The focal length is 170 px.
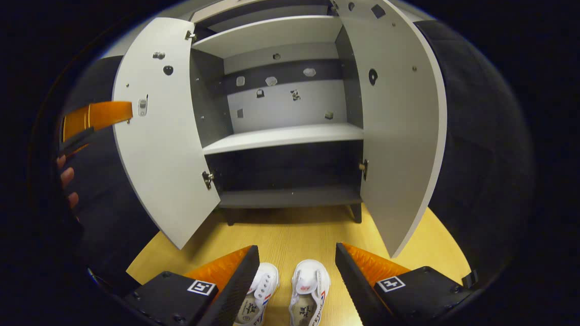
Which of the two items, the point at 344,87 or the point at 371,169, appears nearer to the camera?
the point at 371,169

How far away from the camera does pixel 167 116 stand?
0.298m

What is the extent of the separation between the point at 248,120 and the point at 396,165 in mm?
612

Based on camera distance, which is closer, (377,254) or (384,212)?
(384,212)

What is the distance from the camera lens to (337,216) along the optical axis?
510 mm

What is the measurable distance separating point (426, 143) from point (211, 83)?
2.205 ft

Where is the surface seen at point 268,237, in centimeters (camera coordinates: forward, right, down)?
(46.1, -6.8, 26.3)

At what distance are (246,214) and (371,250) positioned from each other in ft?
1.514

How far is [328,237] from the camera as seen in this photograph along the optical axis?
43.1cm

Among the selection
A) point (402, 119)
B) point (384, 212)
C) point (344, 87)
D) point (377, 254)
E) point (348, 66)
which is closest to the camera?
point (402, 119)

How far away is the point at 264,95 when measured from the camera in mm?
629

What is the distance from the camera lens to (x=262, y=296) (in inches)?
8.81

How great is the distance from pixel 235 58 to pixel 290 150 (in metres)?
0.554

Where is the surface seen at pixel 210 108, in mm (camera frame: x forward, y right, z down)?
(514, -288, -231)

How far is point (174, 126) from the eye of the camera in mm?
326

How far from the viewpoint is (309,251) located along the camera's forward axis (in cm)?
38.9

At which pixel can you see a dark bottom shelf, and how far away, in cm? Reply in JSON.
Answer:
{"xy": [287, 196], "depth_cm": 46.9}

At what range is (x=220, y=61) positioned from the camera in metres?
0.542
